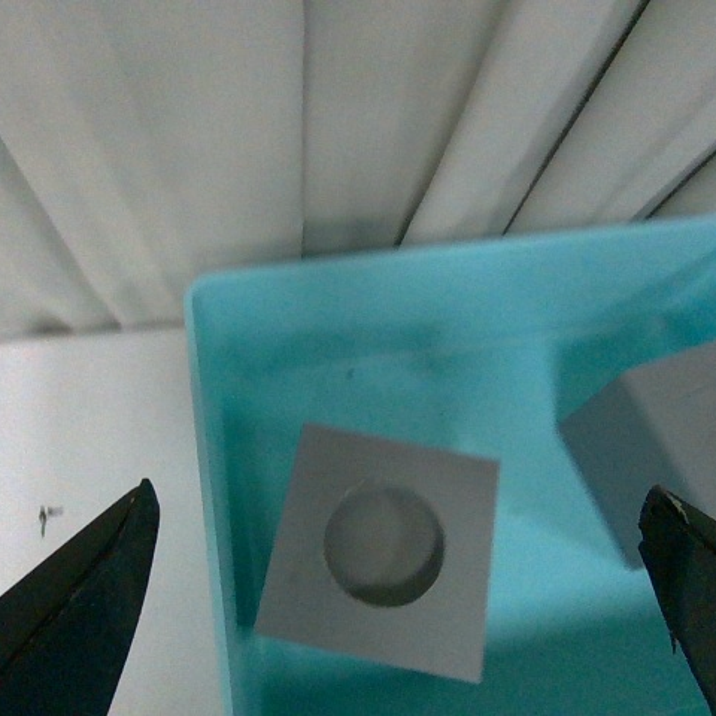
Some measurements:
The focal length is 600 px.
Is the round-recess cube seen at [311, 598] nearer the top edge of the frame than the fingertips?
No.
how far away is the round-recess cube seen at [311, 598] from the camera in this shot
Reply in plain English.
The scene depth at the round-recess cube is 234 mm.
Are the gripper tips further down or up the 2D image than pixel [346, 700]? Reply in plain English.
In the 2D image, the gripper tips appear further up.
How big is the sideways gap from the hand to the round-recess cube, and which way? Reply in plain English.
Relative to the jaws, the side-to-side position of the round-recess cube is 17 mm left.
